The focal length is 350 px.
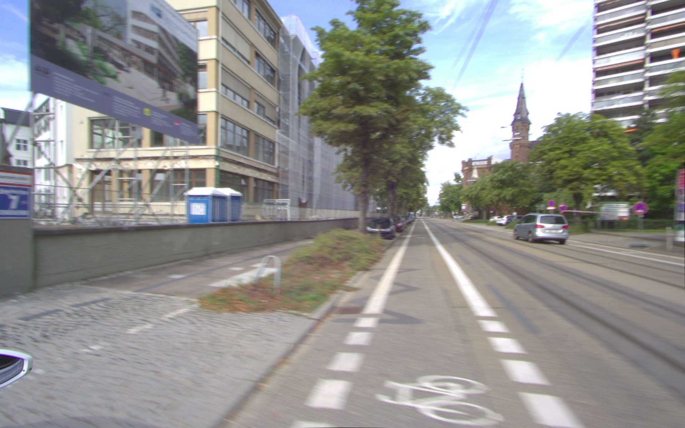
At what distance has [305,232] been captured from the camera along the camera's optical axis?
1990 centimetres

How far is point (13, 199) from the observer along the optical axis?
5.18 metres

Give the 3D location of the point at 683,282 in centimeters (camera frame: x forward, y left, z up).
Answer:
(856, -832, -146)

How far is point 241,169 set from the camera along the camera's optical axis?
30.7m

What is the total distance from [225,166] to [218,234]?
18.3m

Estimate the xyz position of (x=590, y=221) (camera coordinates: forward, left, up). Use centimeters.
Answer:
(4523, -3193, -7)

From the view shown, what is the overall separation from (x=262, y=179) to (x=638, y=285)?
31.5 meters

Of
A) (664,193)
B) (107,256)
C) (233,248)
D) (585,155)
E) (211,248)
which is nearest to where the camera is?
(107,256)

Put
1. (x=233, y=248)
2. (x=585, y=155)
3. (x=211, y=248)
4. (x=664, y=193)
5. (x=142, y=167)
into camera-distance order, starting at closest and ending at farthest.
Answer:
(x=211, y=248) < (x=233, y=248) < (x=142, y=167) < (x=585, y=155) < (x=664, y=193)

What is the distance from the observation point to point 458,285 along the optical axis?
26.0 ft

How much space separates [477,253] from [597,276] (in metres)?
5.47

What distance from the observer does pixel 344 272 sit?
9212 mm

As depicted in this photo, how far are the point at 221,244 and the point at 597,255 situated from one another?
15.1 metres

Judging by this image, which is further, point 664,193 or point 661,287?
point 664,193

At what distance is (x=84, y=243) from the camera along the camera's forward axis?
22.4ft

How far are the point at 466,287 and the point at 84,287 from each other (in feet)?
24.9

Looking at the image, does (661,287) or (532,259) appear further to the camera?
(532,259)

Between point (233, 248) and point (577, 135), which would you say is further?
point (577, 135)

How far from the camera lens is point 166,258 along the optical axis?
9.05m

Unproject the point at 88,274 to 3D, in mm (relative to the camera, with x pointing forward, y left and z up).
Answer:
(6911, 5024, -1032)

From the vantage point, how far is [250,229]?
13429 mm

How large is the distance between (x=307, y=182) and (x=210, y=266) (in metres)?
34.9

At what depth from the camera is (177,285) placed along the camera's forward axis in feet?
23.2
